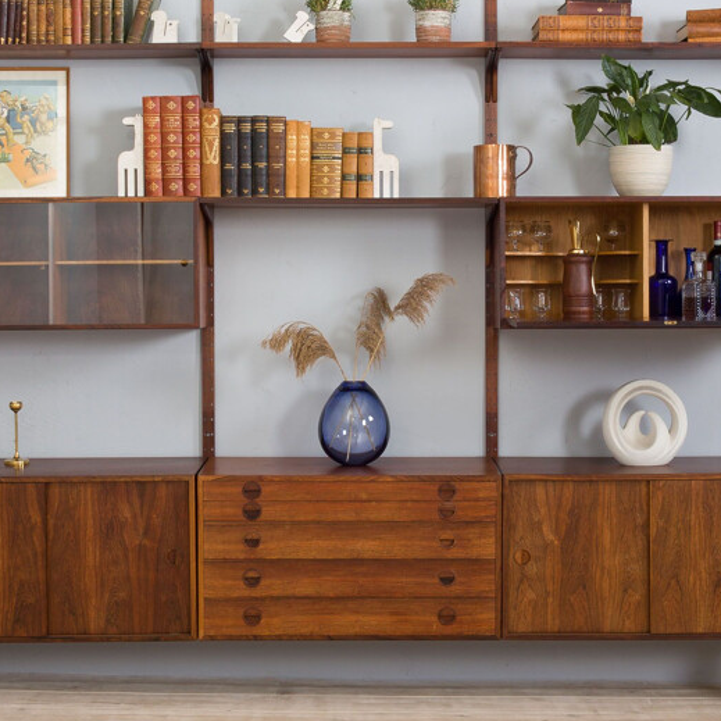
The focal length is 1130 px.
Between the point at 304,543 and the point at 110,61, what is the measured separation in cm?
171

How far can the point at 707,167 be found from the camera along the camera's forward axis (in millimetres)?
3755

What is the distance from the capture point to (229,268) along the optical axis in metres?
3.77

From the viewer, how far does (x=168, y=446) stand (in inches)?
150

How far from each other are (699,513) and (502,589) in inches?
25.2

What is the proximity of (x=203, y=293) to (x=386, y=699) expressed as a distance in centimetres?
142

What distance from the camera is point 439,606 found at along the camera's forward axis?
345cm

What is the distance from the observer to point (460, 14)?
3712 millimetres

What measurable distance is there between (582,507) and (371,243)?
3.62 feet

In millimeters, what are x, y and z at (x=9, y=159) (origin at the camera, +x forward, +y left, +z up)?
(3692, 1157, 663)

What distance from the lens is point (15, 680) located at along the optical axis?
12.2ft

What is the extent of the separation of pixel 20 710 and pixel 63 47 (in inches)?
80.9

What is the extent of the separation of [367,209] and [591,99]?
80 cm

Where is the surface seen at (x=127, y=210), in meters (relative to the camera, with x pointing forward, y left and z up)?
(3.50, 0.73, 0.47)

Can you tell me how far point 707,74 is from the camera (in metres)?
3.74

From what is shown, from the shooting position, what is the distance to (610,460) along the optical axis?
3.76m

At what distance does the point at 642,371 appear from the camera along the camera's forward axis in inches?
150

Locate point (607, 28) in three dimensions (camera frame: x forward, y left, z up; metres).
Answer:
(3.56, -0.78, 1.05)
